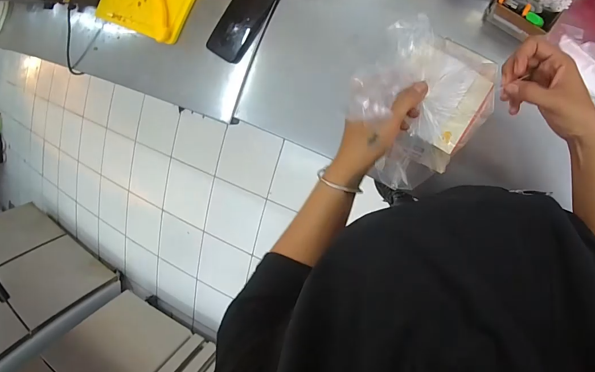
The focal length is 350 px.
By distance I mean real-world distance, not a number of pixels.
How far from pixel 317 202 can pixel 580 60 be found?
0.436 metres

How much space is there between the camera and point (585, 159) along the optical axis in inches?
11.16

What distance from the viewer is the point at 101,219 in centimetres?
222.6

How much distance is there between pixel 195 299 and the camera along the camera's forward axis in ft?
6.339

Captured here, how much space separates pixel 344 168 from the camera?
0.373 m

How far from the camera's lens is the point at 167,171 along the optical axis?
6.134 ft

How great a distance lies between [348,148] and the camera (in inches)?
14.87

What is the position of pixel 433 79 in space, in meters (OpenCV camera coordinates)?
(0.150, -0.127, 0.371)

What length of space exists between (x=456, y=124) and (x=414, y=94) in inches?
2.90

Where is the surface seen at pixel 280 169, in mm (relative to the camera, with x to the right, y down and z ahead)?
(-78, -73, 1596)

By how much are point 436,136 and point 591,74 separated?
28.0cm

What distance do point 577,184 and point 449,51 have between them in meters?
0.227

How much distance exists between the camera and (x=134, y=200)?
2.028 metres

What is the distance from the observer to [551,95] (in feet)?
0.880

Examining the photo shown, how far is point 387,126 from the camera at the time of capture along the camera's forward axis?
358 millimetres

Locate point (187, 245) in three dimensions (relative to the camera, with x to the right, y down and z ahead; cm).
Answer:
(-63.7, 31.5, 191.3)
